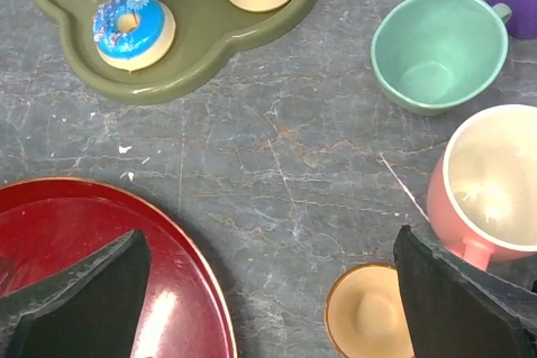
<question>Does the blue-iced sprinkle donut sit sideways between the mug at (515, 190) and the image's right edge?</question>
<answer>No.</answer>
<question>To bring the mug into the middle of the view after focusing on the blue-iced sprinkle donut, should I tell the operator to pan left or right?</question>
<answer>Right.</answer>
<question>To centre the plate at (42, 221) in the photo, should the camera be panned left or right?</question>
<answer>Left.</answer>
